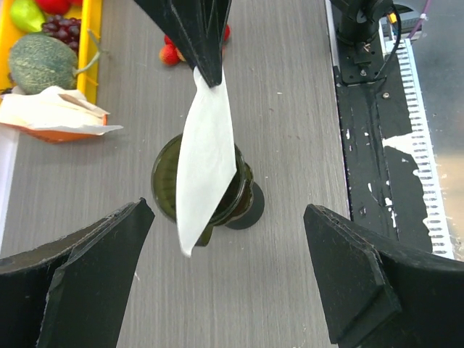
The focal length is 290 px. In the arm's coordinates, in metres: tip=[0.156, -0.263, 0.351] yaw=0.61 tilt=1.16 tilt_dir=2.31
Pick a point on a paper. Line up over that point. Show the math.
Paper: pixel (206, 168)
Where the gripper would land: (285, 238)
Error right in the image: about -0.030 m
Error up in the image: about 0.039 m
Image right, in the arm's axes = (cos(yaw), sin(yaw)) = (cos(0.61), sin(0.61)) = (0.820, 0.573)
Image up, in the arm's axes = (-sin(yaw), cos(yaw)) = (-0.573, 0.820)
Move = error right * image right + error up * image up = -0.030 * (0.820, 0.573) + 0.039 * (-0.573, 0.820) = (-0.047, 0.015) m
New position = tip + move = (0.156, -0.263) + (-0.047, 0.015) = (0.109, -0.248) m
Distance to move = sqrt((-0.047)^2 + 0.015^2) = 0.049 m
Lined up to begin with (within 0.02 m)? 0.049 >= 0.02, so no
